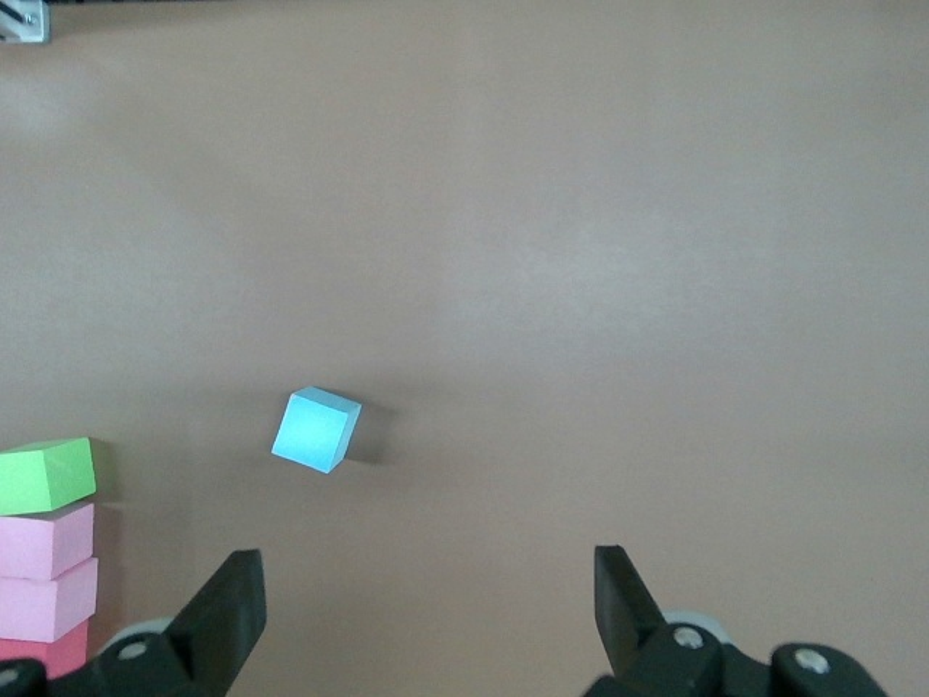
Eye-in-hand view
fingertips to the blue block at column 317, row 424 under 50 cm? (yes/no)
yes
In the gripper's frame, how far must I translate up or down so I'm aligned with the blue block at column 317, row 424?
5.2 cm down
